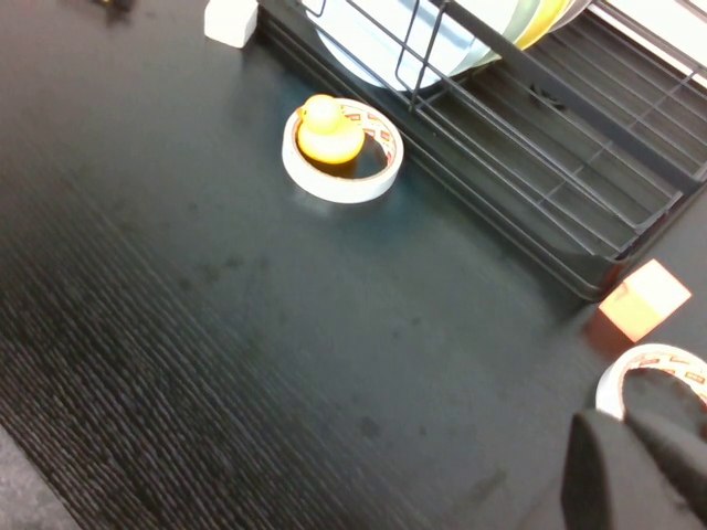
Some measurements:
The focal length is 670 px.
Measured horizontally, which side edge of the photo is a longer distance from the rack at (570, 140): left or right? left
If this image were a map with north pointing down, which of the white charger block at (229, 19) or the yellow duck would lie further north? the yellow duck
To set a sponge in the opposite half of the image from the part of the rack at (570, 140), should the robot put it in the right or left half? left
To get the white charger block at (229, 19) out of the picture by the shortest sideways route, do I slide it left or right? left
